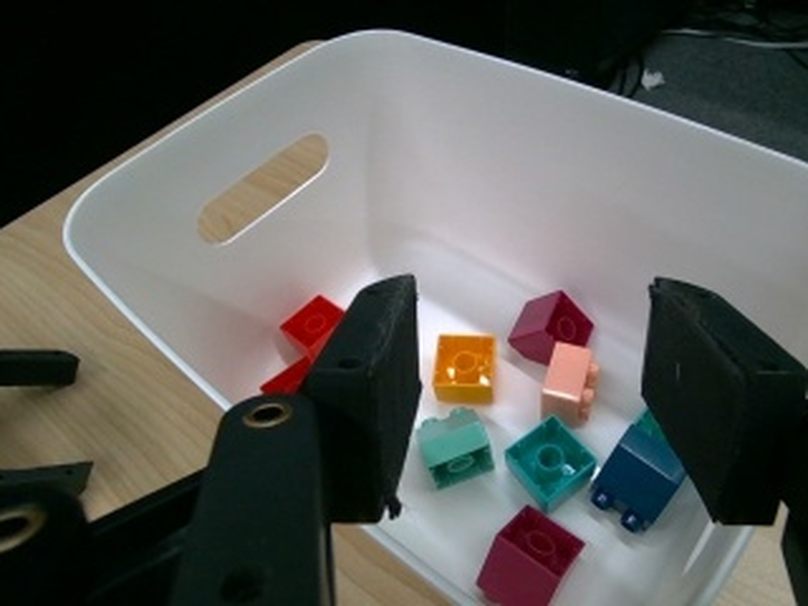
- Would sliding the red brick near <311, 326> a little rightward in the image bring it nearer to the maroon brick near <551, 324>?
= yes
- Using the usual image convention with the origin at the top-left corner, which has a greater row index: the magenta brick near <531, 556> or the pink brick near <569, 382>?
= the magenta brick
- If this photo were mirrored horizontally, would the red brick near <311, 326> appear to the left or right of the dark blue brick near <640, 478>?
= right
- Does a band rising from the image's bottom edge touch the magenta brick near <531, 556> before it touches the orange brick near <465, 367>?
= yes
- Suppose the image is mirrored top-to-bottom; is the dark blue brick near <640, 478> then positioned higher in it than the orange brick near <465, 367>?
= yes
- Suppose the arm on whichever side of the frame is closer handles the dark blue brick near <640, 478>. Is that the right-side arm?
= yes
